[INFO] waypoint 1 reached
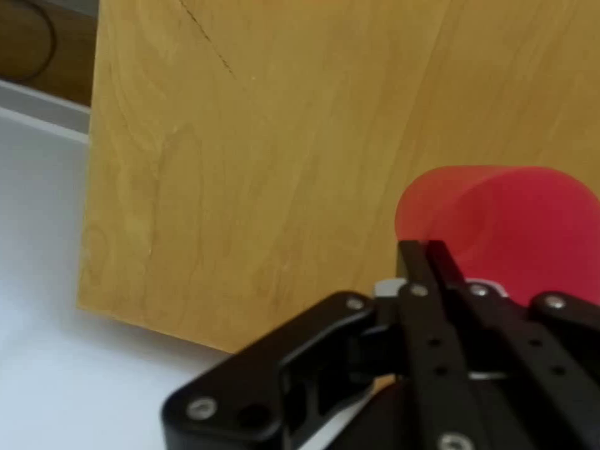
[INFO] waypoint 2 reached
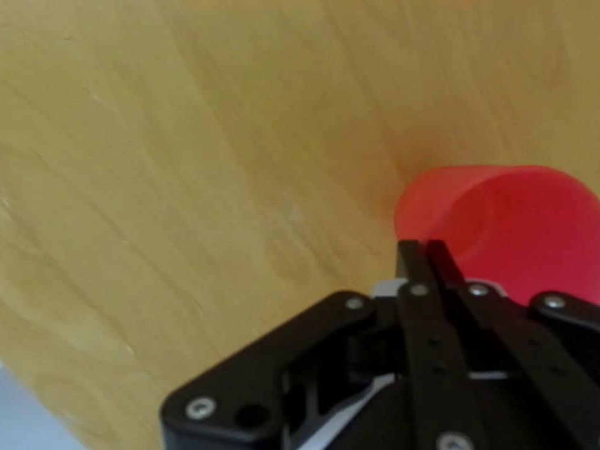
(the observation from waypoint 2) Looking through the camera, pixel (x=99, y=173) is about 258 mm away.
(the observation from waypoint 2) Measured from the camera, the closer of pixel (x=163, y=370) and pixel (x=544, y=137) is pixel (x=544, y=137).
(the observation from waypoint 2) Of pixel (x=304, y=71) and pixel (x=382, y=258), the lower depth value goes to pixel (x=304, y=71).
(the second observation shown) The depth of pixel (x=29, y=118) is 247 mm.
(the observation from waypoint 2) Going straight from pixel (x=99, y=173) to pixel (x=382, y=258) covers 170 mm.
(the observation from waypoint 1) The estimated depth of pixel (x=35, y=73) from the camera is 1281 mm.
